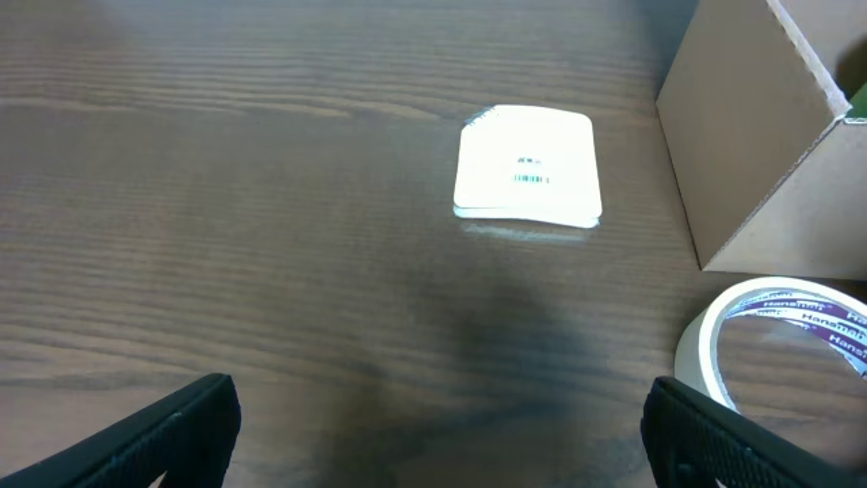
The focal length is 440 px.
What is the fingertip distance to the box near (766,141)? -> Distance is 17.4cm.
Estimate the straight-line distance from the gripper tips to the white tape roll. -> About 18.6cm from the white tape roll.
